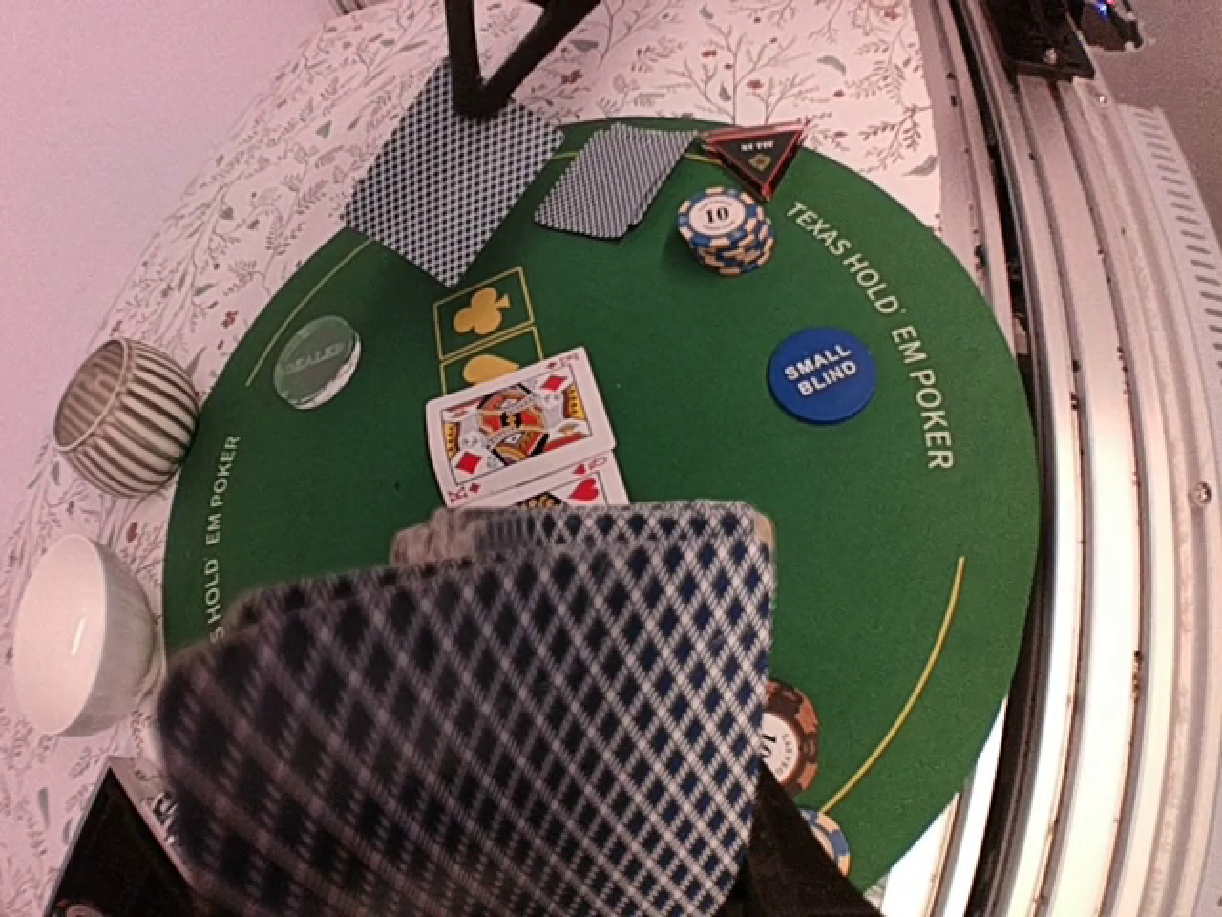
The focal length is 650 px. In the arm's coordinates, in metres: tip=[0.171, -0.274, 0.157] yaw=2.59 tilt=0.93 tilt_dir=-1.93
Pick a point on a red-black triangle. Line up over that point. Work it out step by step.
Red-black triangle: at (757, 153)
Spot straight below the gripper: (608, 778)
Gap right in the picture: about 0.051 m
Gap up in the picture: about 0.306 m
Picture right, in the arm's axes = (cos(yaw), sin(yaw)) = (cos(2.59), sin(2.59)) = (-0.852, 0.524)
Picture up, in the arm's axes = (-sin(yaw), cos(yaw)) = (-0.524, -0.852)
Move = gap right * picture right + gap up * picture up = 0.051 * (-0.852, 0.524) + 0.306 * (-0.524, -0.852) = (-0.204, -0.234) m
Target = tip + move = (0.171, -0.274) + (-0.204, -0.234) = (-0.033, -0.508) m
Length of the move = sqrt((-0.204)^2 + (-0.234)^2) = 0.310 m
Already lined up (within 0.02 m)? 0.310 >= 0.02, so no
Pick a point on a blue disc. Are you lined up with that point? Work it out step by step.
Blue disc: at (821, 371)
Spot straight below the gripper: (608, 778)
Gap right in the picture: about 0.059 m
Gap up in the picture: about 0.157 m
Picture right, in the arm's axes = (cos(yaw), sin(yaw)) = (cos(2.59), sin(2.59)) = (-0.852, 0.524)
Picture up, in the arm's axes = (-sin(yaw), cos(yaw)) = (-0.524, -0.852)
Move = gap right * picture right + gap up * picture up = 0.059 * (-0.852, 0.524) + 0.157 * (-0.524, -0.852) = (-0.133, -0.103) m
Target = tip + move = (0.171, -0.274) + (-0.133, -0.103) = (0.038, -0.377) m
Length of the move = sqrt((-0.133)^2 + (-0.103)^2) = 0.168 m
Lined up (within 0.02 m)? 0.168 >= 0.02, so no
